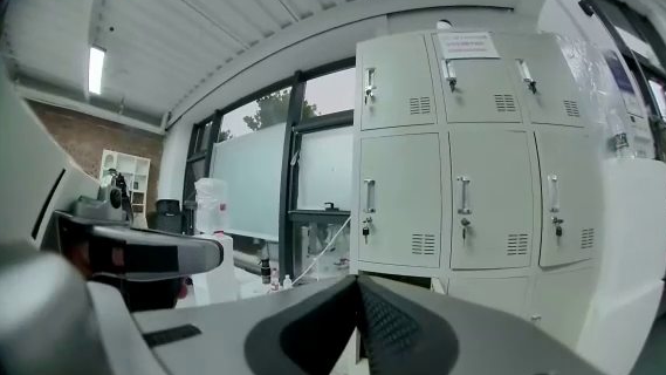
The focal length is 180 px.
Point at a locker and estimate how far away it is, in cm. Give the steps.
Pixel: (399, 168)
Edges: (399, 136), (399, 264)
Size in pixels = 264 - 136 = 128 px
True size ~ 41.2 cm
Depth = focal length * true size / size in pixels = 180 * 41.2 / 128 = 57.9 cm
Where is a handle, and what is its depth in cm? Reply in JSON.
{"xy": [462, 181], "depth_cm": 48.4}
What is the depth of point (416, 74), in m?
0.56
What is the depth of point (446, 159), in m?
0.51
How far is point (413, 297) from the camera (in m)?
0.07
